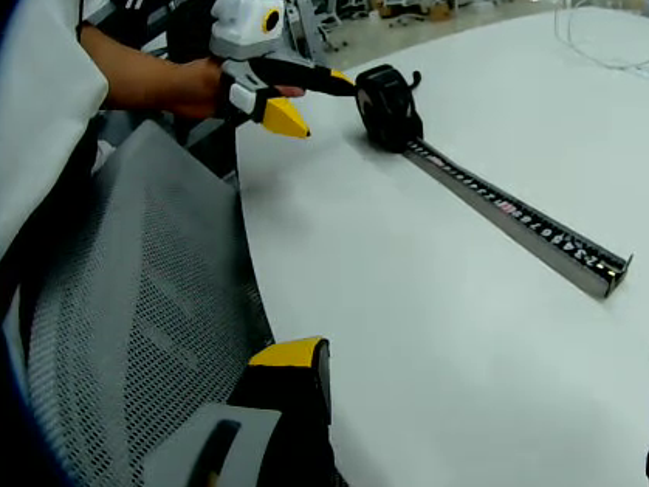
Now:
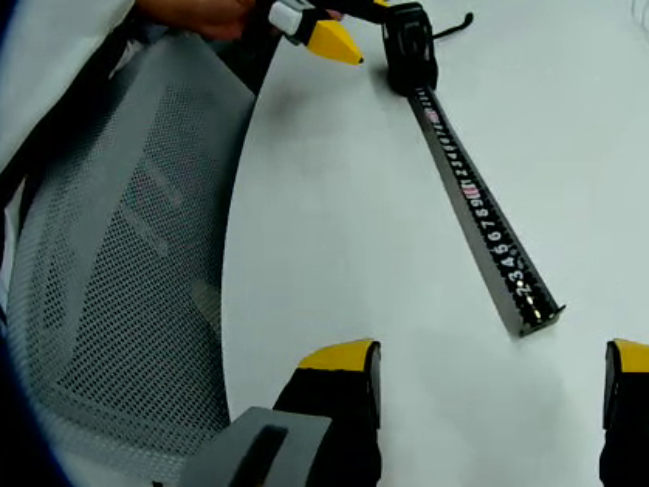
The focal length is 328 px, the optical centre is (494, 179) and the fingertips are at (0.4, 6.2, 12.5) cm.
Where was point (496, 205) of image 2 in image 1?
[533, 210]
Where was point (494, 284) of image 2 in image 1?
[566, 268]
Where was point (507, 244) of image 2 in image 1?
[559, 234]
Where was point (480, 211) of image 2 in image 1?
[524, 219]
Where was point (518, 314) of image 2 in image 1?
[599, 279]
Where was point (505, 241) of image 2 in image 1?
[557, 232]
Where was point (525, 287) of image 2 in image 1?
[592, 258]
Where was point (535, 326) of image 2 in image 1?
[615, 282]
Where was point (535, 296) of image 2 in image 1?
[603, 261]
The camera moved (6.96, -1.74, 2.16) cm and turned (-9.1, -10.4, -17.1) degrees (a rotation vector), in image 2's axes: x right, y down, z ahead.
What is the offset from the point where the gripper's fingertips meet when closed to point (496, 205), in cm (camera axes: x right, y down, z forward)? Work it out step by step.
Same point in image 1: (533, 210)
Lens distortion: small
Corrected for the turn = (533, 210) rotated by (9.1, 10.4, 17.1) degrees = (591, 178)
Shift in x = 591 − 496 = 95 px
Pixels from centre = 591 − 494 = 97 px
Depth = (focal length × move right − pixels from centre × move ahead) / shift = (328 × 6.96 − 97 × 2.16) / 95 = (2282.88 − 209.52) / 95 = 2073.36 / 95 = 21.8 cm
Right of the camera = (x − centre x) × depth / focal length = (496 − 494) × 21.8 / 328 = 0.1 cm
Down from the camera = (y − centre y) × depth / focal length = (205 − 179) × 21.8 / 328 = 1.7 cm
Offset = (right, down, depth) − fingertips = (0.1, 1.7, 21.8) − (0.4, 6.2, 12.5) = (-0.3, -4.5, 9.3) cm
If I closed now, would that point be between the fingertips? no
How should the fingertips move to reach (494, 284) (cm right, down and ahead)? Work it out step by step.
Same point in image 1: (566, 268)
Lens distortion: small
Corrected for the turn = (566, 268) rotated by (9.1, 10.4, 17.1) degrees = (604, 244)
Shift in x = 604 − 494 = 110 px
Pixels from centre = 604 − 494 = 110 px
Depth = (focal length × move right − pixels from centre × move ahead) / shift = (328 × 6.96 − 110 × 2.16) / 110 = (2282.88 − 237.6) / 110 = 2045.28 / 110 = 18.6 cm
Right of the camera ≈ 0.0 cm
Down from the camera ≈ 6.1 cm
Offset = (right, down, depth) − fingertips = (0.0, 6.1, 18.6) − (0.4, 6.2, 12.5) = (-0.4, -0.1, 6.1) cm
If I closed now, would that point be between the fingertips? no
